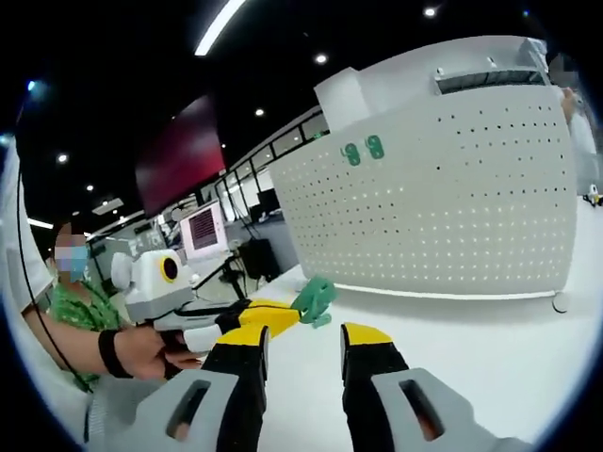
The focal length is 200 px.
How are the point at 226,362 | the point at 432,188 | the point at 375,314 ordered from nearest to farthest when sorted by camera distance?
the point at 226,362, the point at 432,188, the point at 375,314

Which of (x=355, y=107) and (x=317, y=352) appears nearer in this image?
(x=317, y=352)

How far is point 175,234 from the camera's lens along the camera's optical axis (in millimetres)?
4274

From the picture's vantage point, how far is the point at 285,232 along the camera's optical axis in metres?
2.375

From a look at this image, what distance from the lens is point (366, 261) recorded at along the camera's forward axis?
0.435 meters

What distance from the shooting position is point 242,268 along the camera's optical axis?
3.522m

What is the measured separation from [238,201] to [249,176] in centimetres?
85.6

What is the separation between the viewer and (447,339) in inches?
8.95

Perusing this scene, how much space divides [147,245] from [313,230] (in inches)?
236.42

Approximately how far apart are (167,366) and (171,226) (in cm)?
583.9

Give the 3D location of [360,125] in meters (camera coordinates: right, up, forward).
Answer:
(0.103, 0.200, 0.322)

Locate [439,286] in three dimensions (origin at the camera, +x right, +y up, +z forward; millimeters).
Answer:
(271, -108, 325)

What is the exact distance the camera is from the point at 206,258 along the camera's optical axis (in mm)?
842

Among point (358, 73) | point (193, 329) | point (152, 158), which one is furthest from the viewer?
point (358, 73)

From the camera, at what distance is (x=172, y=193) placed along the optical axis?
70.5cm

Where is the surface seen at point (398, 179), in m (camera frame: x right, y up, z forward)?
(0.166, 0.096, 0.318)

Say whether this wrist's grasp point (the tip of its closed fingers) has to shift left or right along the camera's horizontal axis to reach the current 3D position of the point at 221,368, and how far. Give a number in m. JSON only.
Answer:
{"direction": "left", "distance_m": 0.042}

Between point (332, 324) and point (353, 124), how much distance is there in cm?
40.4

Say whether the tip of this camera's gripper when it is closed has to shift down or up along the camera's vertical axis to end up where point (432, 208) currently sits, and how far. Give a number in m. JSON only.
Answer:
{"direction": "up", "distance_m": 0.098}

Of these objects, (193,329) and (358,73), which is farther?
(358,73)

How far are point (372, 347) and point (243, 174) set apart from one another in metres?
5.939

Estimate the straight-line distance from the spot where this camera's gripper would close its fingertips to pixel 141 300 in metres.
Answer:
0.159

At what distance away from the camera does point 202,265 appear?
0.799m

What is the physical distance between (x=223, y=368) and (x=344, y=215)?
40.2 cm

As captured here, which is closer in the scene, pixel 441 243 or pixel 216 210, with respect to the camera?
pixel 441 243

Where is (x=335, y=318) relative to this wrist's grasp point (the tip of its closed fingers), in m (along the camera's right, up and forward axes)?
(0.057, -0.131, 0.275)

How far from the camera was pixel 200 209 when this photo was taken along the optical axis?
0.830 meters
